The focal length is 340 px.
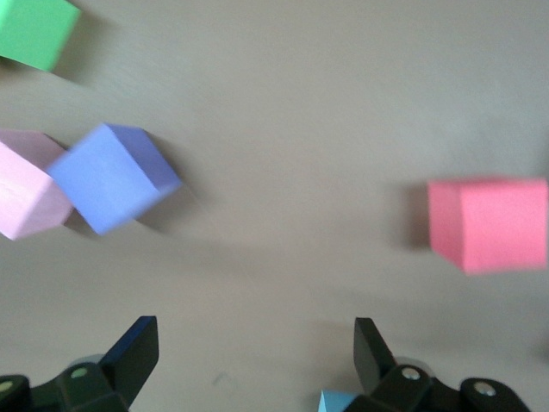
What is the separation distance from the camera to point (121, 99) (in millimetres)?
295

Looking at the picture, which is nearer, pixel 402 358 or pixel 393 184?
pixel 393 184

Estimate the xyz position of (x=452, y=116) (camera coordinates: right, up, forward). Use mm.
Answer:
(152, 76, 283)

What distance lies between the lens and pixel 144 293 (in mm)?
323

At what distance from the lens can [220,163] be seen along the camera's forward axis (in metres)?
0.300

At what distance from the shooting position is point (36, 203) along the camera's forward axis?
25.7 centimetres

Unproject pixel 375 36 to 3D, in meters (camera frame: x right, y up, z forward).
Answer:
(0.084, 0.141, 0.276)

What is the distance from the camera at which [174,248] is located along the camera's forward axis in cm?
31.4

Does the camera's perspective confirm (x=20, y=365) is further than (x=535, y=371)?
Yes

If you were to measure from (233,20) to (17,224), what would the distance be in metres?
0.237

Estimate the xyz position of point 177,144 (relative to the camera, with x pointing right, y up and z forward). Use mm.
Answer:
(-87, 55, 299)

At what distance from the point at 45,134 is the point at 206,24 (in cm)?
17.7

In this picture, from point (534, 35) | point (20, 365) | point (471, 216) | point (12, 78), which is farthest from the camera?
point (20, 365)

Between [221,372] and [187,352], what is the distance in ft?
0.133

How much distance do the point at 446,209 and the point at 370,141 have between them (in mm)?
84

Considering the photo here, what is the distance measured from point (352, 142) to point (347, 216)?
6.6 cm

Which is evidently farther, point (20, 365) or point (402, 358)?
point (20, 365)

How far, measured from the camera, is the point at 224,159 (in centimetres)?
29.9

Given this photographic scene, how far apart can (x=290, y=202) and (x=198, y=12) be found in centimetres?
17.8

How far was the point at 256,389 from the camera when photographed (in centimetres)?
33.3

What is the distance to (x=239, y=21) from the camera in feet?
0.919

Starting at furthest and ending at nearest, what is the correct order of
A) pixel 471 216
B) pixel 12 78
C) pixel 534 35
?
pixel 12 78, pixel 534 35, pixel 471 216

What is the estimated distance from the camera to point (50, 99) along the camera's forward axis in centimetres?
29.8
